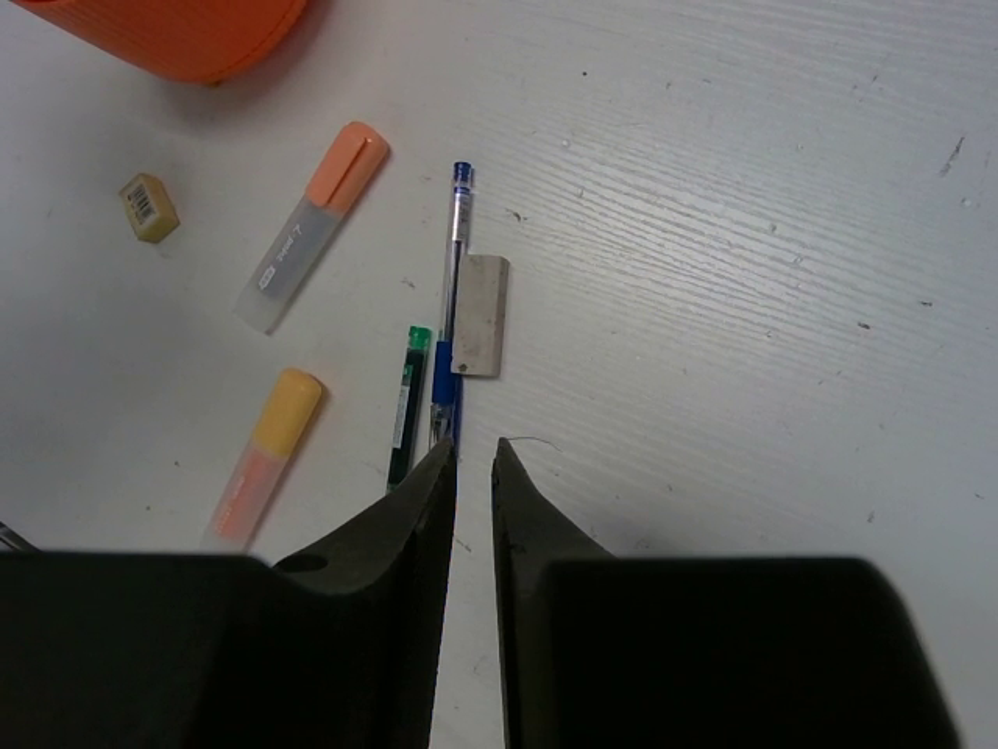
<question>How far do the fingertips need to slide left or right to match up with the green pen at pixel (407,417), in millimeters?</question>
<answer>38 mm to the left</answer>
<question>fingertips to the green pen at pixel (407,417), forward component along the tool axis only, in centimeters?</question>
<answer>9.2 cm</answer>
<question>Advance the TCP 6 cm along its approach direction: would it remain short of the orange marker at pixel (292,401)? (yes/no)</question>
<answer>Yes</answer>
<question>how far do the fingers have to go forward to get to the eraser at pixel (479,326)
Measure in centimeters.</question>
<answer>11.4 cm</answer>
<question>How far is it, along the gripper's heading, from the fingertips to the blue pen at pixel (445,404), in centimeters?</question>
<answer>9.2 cm</answer>
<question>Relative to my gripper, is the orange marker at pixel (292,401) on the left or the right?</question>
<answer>Left</answer>
